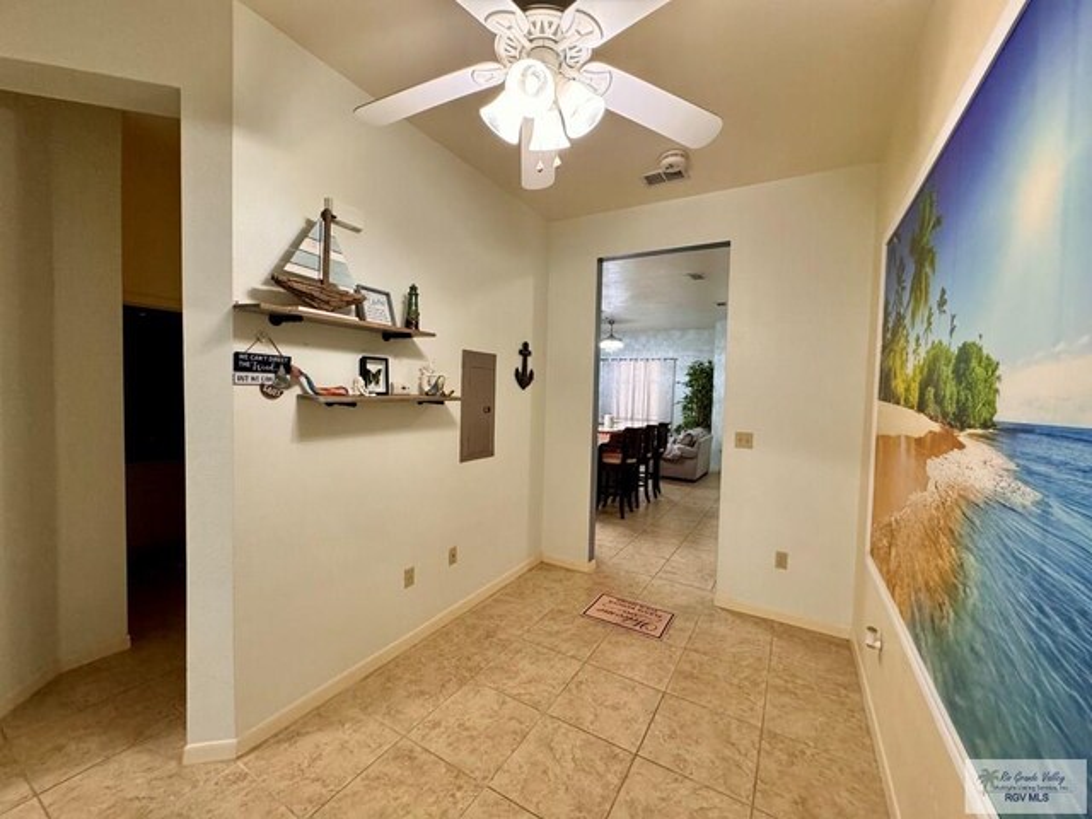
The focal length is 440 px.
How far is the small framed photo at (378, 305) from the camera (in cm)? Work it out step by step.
Opposite edges: (376, 288), (376, 324)
True span ≈ 16.5 cm
Apparent span = 324 - 288 = 36 px
Depth = focal length · true span / apparent span = 440 · 16.5 / 36 = 201.7 cm
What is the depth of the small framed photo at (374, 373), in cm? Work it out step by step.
Opposite edges: (374, 355), (375, 395)
True span ≈ 18.4 cm
Apparent span = √((375 - 374)² + (395 - 355)²) = 40 px
Depth = focal length · true span / apparent span = 440 · 18.4 / 40 = 202.4 cm
